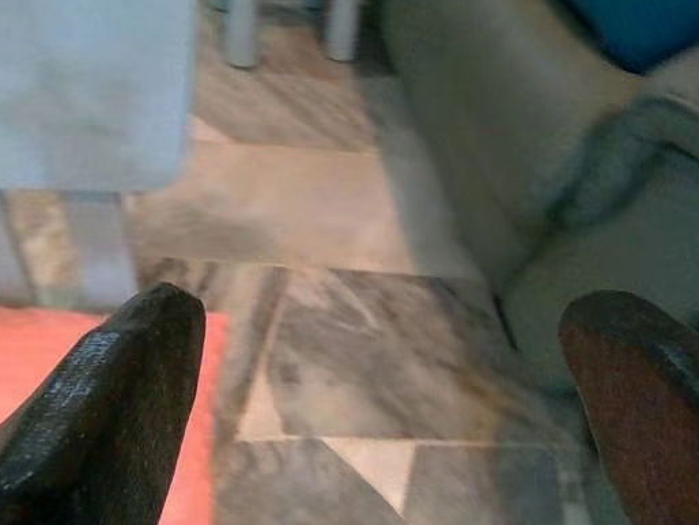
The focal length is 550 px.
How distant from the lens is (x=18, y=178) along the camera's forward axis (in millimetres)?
390

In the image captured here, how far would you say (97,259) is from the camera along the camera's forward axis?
1.486 ft

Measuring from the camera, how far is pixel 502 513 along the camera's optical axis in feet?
2.52

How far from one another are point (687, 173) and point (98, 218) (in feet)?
1.78

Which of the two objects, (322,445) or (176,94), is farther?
(322,445)

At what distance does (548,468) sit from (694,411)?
0.84m

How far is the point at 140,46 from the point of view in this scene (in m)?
0.35

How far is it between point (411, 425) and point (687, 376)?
78.8cm

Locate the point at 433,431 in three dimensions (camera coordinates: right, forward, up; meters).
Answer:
(0.125, 0.821, -0.255)

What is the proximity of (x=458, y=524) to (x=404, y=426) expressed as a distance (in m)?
0.15

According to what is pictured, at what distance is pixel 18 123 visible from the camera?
36.6cm

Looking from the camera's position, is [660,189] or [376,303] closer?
[660,189]

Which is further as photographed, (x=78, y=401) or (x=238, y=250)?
(x=238, y=250)

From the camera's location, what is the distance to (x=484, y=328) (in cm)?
93.7

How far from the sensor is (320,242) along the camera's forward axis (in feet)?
3.24

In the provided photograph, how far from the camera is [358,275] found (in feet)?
3.15

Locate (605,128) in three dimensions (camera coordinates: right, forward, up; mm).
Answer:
(284, 615, 148)

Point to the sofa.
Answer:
(612,225)
